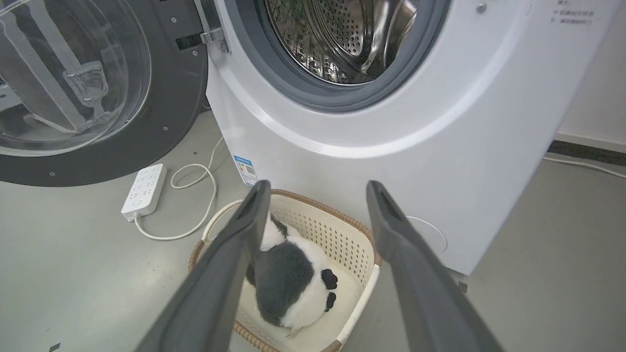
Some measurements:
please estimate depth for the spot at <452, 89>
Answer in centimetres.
28.3 cm.
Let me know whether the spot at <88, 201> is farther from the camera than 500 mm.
Yes.
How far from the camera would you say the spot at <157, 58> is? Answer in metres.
0.386 m.
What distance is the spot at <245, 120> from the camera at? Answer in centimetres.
52.2 cm.
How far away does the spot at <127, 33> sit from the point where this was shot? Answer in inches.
13.8 in.
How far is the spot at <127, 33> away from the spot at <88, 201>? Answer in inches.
30.7 in.
